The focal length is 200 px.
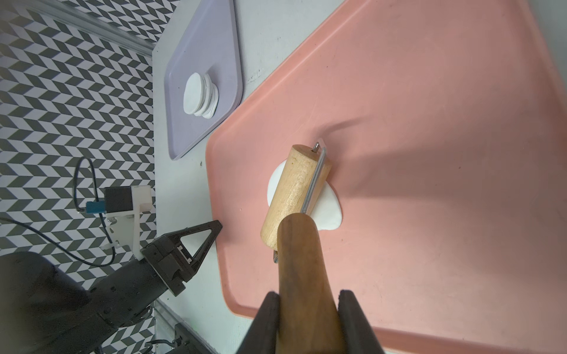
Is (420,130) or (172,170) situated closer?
(420,130)

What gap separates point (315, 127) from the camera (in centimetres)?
21.0

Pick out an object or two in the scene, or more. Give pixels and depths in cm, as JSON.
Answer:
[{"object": "roller", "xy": [291, 190], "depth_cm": 18.0}, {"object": "dough", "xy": [329, 211], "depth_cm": 19.7}]

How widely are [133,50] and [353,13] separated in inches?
29.88

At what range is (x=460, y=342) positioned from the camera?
13.4 centimetres

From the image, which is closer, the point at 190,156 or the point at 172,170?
the point at 190,156

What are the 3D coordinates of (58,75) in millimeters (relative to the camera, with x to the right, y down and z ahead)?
(-607, -261, 513)

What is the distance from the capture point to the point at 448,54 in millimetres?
140

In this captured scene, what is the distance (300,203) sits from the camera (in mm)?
180

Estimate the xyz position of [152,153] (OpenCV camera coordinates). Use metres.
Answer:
(-0.470, -0.093, 0.658)

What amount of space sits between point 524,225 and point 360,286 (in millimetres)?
117

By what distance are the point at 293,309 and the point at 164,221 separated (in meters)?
0.59

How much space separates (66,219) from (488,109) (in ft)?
2.71

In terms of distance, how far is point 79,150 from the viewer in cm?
53.5

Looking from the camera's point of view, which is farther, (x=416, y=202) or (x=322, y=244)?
(x=322, y=244)

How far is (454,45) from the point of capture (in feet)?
0.45

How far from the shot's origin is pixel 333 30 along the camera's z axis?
19.4cm

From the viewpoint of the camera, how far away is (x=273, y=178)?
9.61 inches
